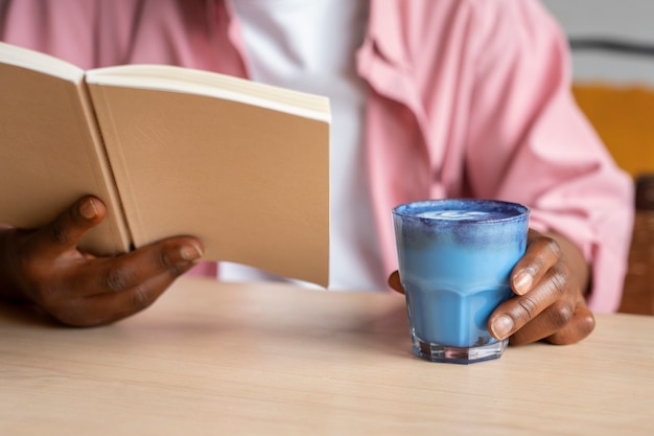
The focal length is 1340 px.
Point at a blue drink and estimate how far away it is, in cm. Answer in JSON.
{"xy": [458, 273], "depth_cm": 79.0}
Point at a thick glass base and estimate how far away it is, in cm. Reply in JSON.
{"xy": [458, 352], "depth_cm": 82.0}
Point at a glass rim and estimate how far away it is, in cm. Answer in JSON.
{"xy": [425, 203], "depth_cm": 84.6}
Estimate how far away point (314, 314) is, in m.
0.951
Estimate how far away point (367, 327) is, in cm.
91.2
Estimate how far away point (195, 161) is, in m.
0.850
